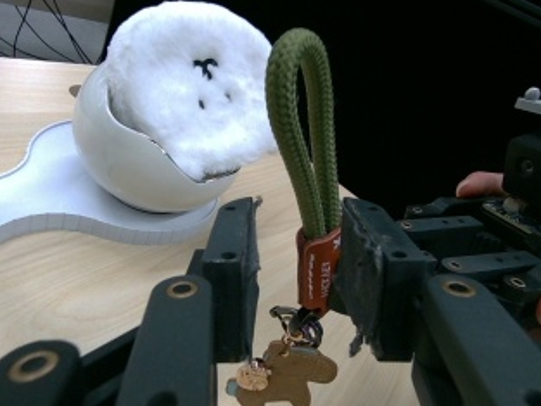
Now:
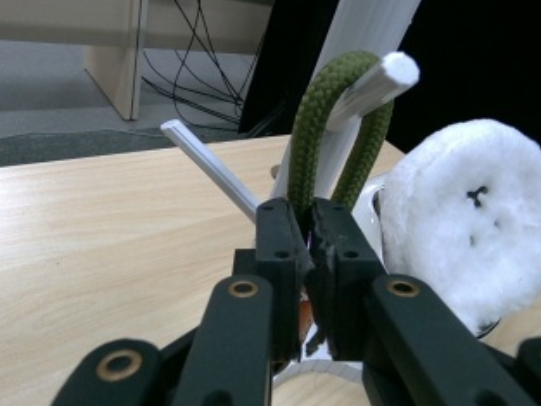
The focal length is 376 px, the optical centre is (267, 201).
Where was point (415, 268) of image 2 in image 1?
[136, 111]
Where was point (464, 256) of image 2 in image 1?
[191, 113]
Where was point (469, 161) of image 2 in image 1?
[189, 28]
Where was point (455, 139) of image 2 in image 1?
[175, 6]
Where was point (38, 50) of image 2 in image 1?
out of view
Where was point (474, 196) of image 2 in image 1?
[203, 65]
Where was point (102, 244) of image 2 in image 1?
out of view
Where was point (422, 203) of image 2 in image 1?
[138, 51]
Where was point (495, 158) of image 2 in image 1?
[217, 33]
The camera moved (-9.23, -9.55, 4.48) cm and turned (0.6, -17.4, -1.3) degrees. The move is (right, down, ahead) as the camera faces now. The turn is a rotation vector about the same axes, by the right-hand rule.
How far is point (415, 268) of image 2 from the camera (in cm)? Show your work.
In image 1: (136, 111)
Lens distortion: small
With the camera's turn undone = (136, 111) rotated by (-0.6, 17.4, 1.3) degrees = (257, 118)
Parallax in x = 257 - 415 = -158 px
Pixels from centre = 257 - 267 = -10 px
Depth = (focal length * move right - pixels from centre * move ahead) / parallax = (376 * (-9.23) - (-10) * 4.48) / (-158) = (-3470.48 - (-44.8)) / (-158) = -3425.68 / (-158) = 21.7 cm
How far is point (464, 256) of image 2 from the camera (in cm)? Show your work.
In image 1: (191, 113)
Lens distortion: small
With the camera's turn undone = (191, 113) rotated by (-0.6, 17.4, 1.3) degrees = (308, 118)
Parallax in x = 308 - 464 = -156 px
Pixels from centre = 308 - 267 = 41 px
Depth = (focal length * move right - pixels from centre * move ahead) / parallax = (376 * (-9.23) - 41 * 4.48) / (-156) = (-3470.48 - 183.68) / (-156) = -3654.16 / (-156) = 23.4 cm
